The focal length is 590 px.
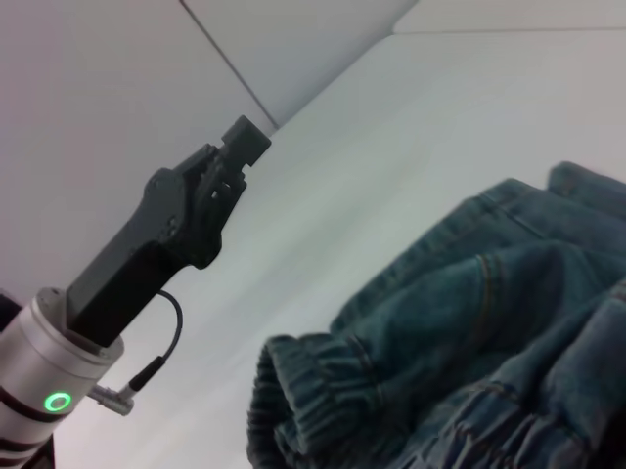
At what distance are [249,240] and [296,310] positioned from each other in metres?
0.154

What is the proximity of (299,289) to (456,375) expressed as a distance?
0.205 m

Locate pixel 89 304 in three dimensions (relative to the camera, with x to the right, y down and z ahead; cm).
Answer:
(-13.7, 4.1, 35.6)

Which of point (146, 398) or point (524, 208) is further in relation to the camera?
point (146, 398)

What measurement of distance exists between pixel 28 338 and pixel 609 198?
13.66 inches

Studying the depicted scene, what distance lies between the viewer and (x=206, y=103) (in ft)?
2.475

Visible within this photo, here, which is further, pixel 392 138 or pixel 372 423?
pixel 392 138

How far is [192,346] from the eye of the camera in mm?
521

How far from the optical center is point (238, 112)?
77.4 centimetres

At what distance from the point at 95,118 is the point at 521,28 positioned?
0.483 meters

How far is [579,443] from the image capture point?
0.722ft

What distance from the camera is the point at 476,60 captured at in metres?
0.596

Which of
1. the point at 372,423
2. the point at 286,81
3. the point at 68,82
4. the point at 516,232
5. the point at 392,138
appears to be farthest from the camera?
the point at 286,81

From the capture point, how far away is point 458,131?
519mm

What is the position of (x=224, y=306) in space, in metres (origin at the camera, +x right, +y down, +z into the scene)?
(-0.086, 0.064, 0.538)

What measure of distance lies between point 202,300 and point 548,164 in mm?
331

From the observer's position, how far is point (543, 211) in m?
0.344

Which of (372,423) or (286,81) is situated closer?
(372,423)

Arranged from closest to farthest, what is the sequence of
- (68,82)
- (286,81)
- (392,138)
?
(392,138) → (68,82) → (286,81)

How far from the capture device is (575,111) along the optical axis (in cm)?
44.3

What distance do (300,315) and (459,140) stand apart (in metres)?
0.202

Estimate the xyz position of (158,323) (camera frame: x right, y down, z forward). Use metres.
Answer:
(-0.158, 0.087, 0.589)

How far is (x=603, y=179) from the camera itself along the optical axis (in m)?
0.354
